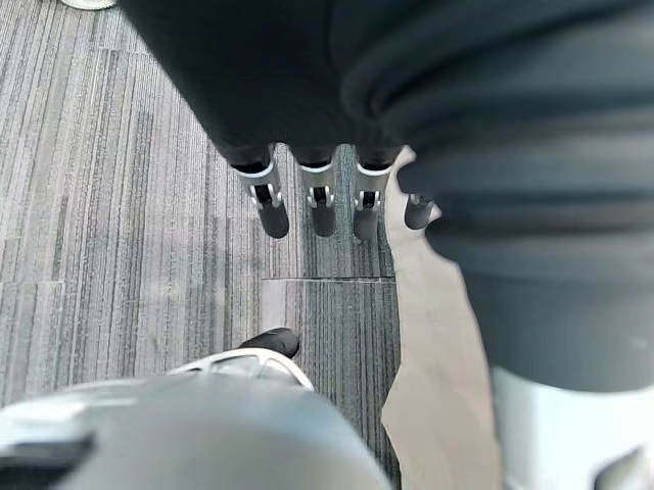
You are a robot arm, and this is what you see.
### What's the z-distance of the surface at (x=41, y=381) from the camera? Report lengths in cm.
About 49.3 cm.

### What's the z-distance of the surface at (x=635, y=452) from the camera? Report lengths in cm.
About 6.3 cm.

### What's the z-distance of the surface at (x=202, y=295) from the camera? Report lengths in cm.
About 55.1 cm.

### What's the z-distance of the surface at (x=272, y=196) from the camera? Report lengths in cm.
About 15.7 cm.

### What's the z-distance of the surface at (x=77, y=121) from the camera? Report lengths in cm.
About 57.6 cm.

### What's the z-distance of the surface at (x=117, y=457) from the camera? Report lengths in cm.
About 12.3 cm.

### Camera distance of the surface at (x=30, y=208)? Report lengths in cm.
It's 54.0 cm away.

### I'd like to know the distance between the surface at (x=202, y=295) and the surface at (x=272, y=196). Report lengths in cm.
Roughly 45.6 cm in a straight line.

